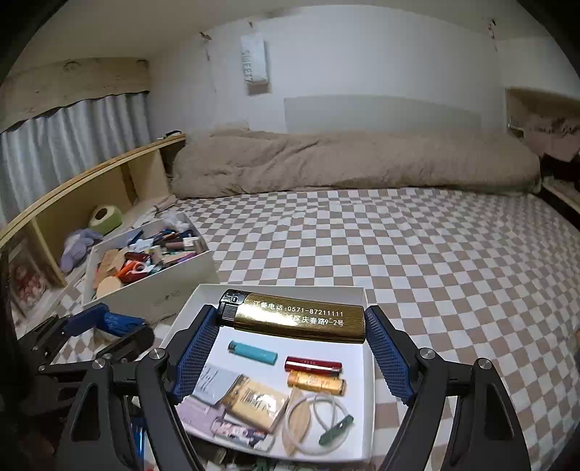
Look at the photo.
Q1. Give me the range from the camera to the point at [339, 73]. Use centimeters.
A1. Estimated at 84.7 centimetres.

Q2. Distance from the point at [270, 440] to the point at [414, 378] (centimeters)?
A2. Around 23.7 centimetres, point to point.

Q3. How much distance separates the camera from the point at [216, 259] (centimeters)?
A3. About 57.0 centimetres from the camera.

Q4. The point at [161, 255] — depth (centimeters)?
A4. Roughly 43.6 centimetres.

